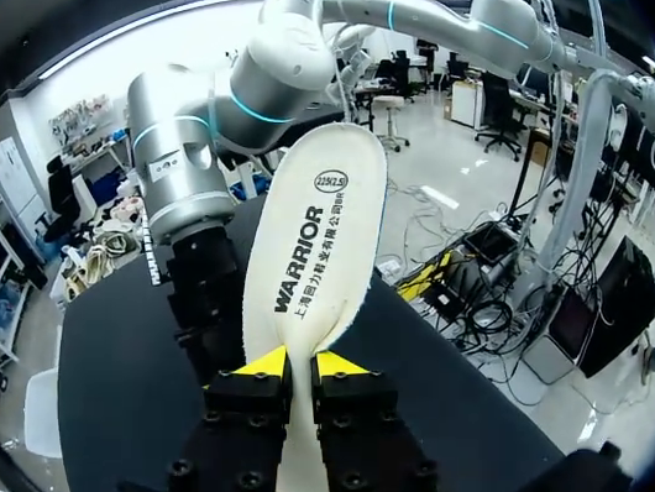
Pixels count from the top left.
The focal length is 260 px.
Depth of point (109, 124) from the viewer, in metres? 2.724
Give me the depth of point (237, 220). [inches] 23.0
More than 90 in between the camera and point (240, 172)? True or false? False
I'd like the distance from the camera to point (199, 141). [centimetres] 23.0
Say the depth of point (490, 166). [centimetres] 235.2
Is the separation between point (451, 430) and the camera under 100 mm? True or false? False
